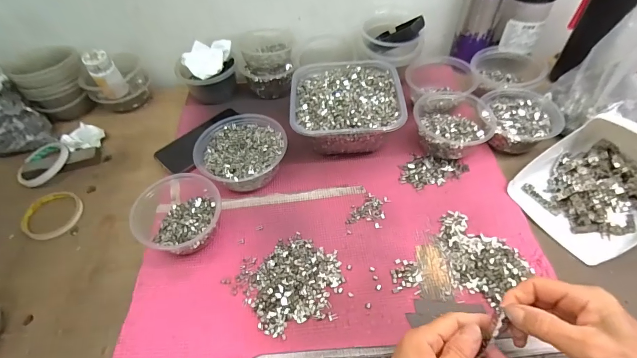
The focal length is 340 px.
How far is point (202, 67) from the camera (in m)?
0.605
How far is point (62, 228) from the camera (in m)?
0.530
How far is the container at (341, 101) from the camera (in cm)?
57.1
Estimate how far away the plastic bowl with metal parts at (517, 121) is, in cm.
54.6
